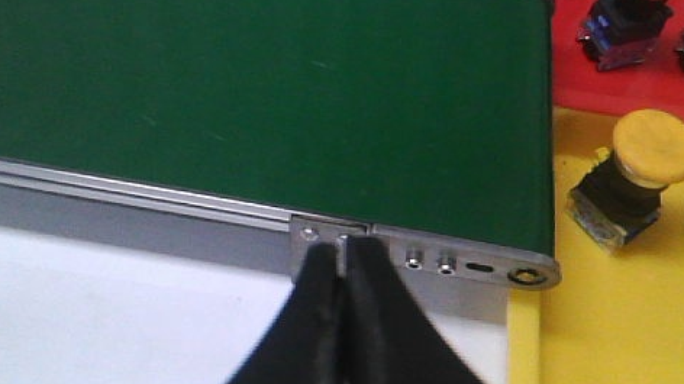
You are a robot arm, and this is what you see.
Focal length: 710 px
1. To point the jaws dead-on at the yellow tray located at (x=664, y=354), how much should they move horizontally and vertically in the gripper frame?
15.0 cm to the right, then 15.7 cm down
2. Is the yellow button located at (x=657, y=148) positioned to the left or right of the gripper in this frame?
right
3. how far forward along the gripper's axis is the yellow button located at (x=657, y=148) relative to the finger tips
about 18.7 cm
